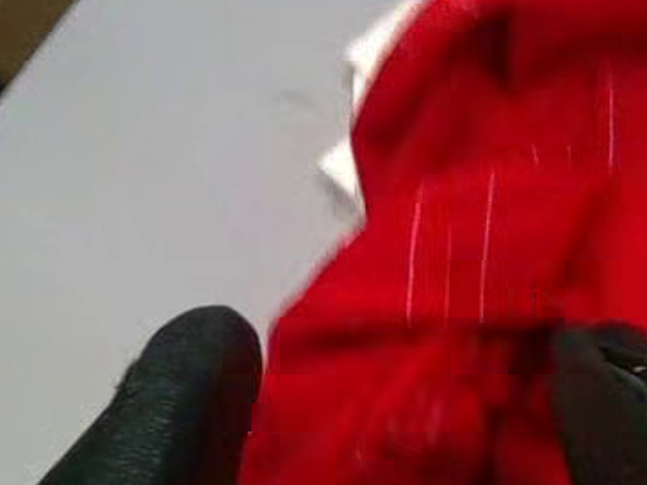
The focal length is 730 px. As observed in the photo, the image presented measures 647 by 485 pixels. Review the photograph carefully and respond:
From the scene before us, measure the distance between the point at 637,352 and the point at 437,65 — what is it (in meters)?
0.093

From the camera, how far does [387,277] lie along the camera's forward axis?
141 mm

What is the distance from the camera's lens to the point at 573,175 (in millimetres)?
139

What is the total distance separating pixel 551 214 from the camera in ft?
0.438

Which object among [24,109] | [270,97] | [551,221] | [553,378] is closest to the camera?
[553,378]

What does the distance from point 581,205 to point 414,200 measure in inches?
1.28

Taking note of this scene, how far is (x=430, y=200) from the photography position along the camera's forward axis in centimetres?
14.5

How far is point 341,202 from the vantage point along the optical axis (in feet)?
0.940

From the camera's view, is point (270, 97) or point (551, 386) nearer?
point (551, 386)

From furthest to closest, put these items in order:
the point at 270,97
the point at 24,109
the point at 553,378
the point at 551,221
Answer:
1. the point at 24,109
2. the point at 270,97
3. the point at 551,221
4. the point at 553,378

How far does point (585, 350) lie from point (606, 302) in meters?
0.040

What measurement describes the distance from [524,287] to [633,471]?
2.40 inches

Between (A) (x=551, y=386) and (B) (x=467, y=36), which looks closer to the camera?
(A) (x=551, y=386)

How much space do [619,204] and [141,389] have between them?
0.095m

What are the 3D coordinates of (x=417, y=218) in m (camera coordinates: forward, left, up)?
(0.144, -0.019, 0.005)

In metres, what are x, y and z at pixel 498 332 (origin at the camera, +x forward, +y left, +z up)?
(0.131, -0.032, -0.017)

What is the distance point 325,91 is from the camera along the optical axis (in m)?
0.327

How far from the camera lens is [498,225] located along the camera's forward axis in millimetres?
136

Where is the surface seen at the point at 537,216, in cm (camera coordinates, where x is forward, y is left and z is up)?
(13.4, -4.0, 0.5)

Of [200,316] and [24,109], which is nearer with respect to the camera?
[200,316]

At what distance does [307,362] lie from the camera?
147 mm

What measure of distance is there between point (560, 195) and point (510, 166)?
0.51 inches

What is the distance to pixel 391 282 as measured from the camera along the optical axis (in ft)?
0.458
